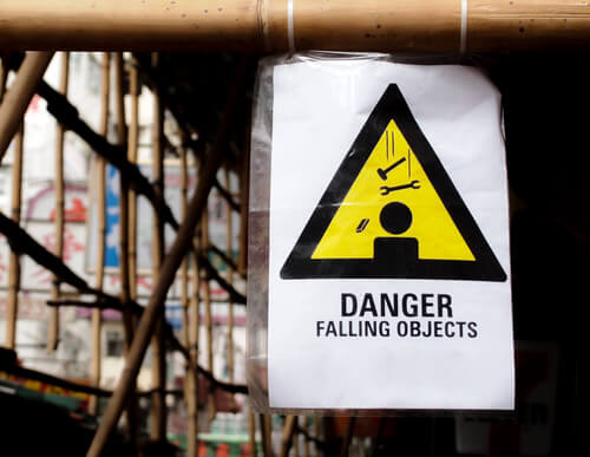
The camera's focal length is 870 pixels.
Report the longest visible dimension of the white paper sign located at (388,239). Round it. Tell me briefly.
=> Approximately 29 cm.
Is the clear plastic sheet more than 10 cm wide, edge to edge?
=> yes
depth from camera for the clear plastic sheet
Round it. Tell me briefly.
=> About 76 cm.
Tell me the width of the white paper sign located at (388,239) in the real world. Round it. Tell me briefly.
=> Somewhere near 20 cm.
